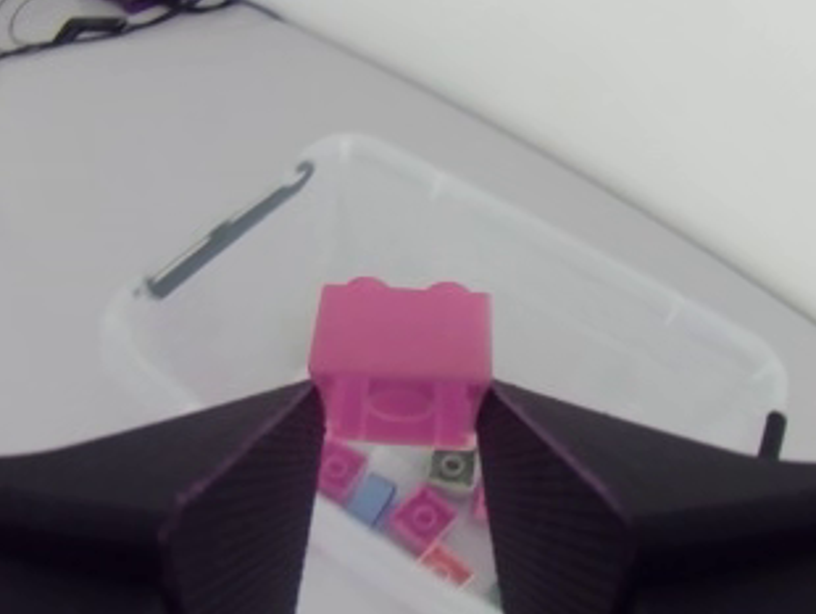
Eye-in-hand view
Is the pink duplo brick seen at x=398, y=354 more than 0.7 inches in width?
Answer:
yes
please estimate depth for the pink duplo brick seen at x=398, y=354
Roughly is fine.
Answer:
10 centimetres
